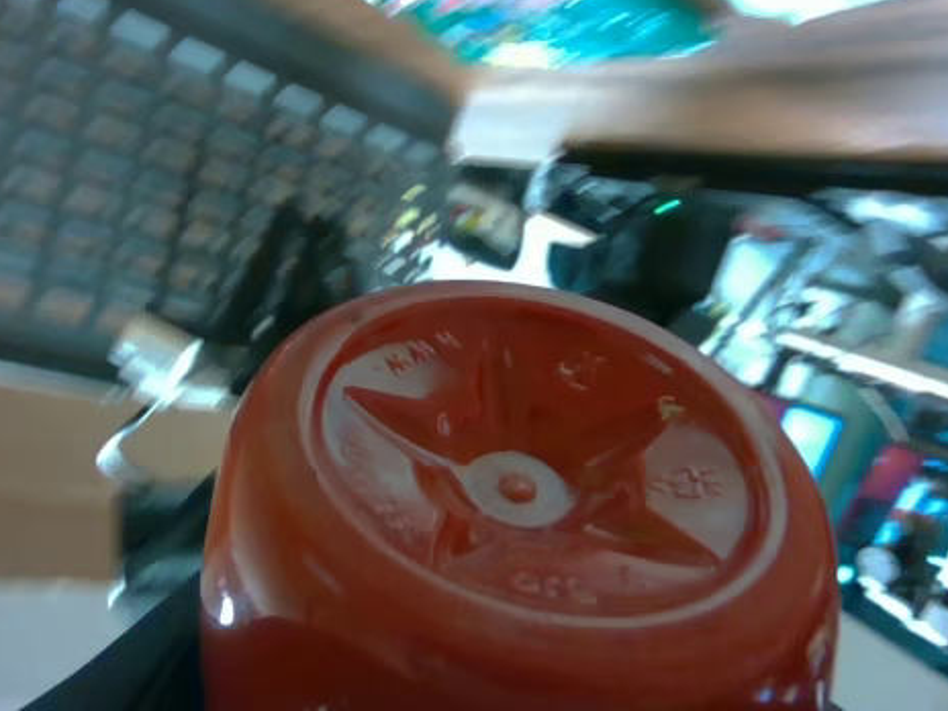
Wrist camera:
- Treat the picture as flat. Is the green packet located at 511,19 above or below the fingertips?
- Above.
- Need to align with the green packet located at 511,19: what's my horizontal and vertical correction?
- 2.7 centimeters right; 7.9 centimeters up.
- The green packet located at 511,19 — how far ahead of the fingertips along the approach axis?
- Approx. 23.2 centimeters.
